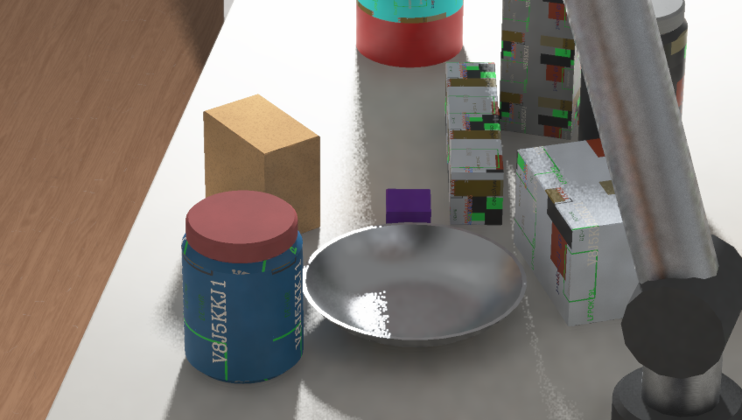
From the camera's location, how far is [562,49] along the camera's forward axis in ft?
7.164

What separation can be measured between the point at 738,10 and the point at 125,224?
144.5 centimetres

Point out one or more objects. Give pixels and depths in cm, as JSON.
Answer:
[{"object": "jar", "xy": [242, 287], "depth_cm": 187.9}]

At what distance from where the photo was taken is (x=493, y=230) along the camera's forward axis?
2.101m

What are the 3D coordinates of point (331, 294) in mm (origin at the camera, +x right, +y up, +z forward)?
(-28, -59, 2002)

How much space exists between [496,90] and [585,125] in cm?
10.2

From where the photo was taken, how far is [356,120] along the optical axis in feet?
7.371

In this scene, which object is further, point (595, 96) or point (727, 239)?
point (727, 239)

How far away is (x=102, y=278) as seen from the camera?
359.3 cm

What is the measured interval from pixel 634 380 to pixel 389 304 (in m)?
0.214

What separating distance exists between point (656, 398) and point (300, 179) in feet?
1.190

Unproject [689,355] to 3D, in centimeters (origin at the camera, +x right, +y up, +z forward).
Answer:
(19.8, -9.1, 179.2)

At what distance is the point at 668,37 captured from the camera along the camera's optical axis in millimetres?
2070

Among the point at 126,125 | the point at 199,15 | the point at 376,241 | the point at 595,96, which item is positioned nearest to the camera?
the point at 595,96

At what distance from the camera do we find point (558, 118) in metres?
2.214

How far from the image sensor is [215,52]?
7.701 ft

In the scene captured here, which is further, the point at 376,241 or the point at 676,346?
the point at 376,241

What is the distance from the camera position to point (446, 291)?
2.019m
